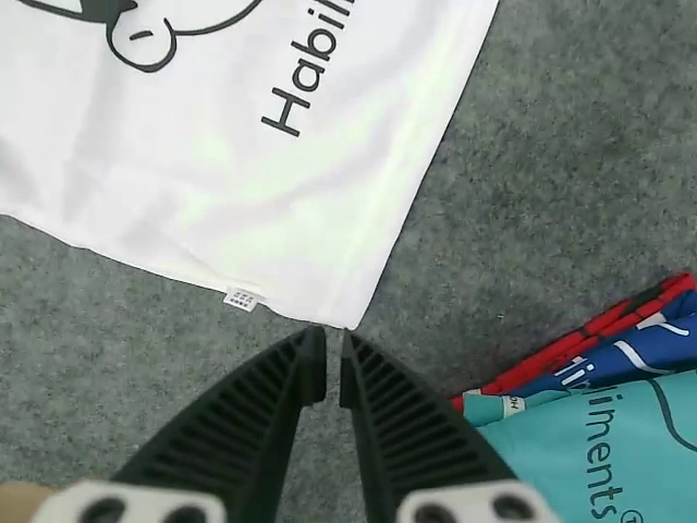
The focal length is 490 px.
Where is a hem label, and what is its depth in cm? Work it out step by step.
Position in the image: (241, 296)
Opposite edges: (226, 294), (256, 305)
Apparent span = sqrt((256 - 226)**2 + (305 - 294)**2) = 32 px
Real span ~ 1.6 cm
Distance from the camera = focal length * real span / apparent span = 490 * 1.6 / 32 = 24.5 cm
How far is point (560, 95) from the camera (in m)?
0.240
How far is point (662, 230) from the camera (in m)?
0.264
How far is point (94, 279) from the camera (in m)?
0.236
